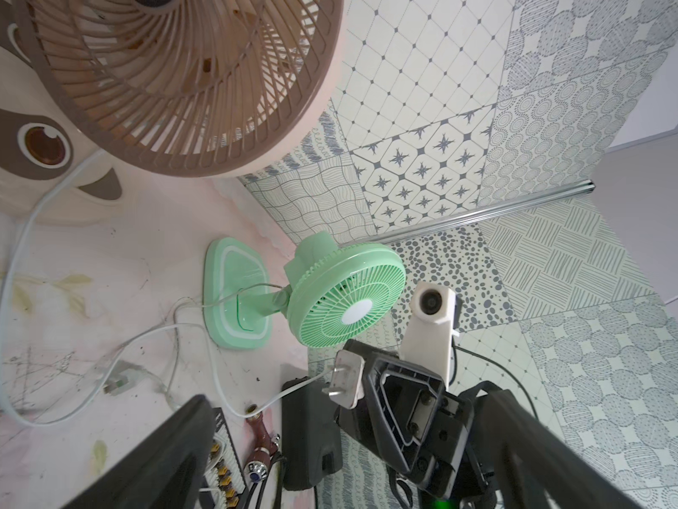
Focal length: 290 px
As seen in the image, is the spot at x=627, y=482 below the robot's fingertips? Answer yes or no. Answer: yes
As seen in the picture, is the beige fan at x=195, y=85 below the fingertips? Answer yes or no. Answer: no
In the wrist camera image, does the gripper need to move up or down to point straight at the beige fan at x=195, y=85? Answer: up
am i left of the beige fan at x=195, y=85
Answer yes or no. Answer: no
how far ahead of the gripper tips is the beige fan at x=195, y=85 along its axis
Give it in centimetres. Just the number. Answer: 16.3
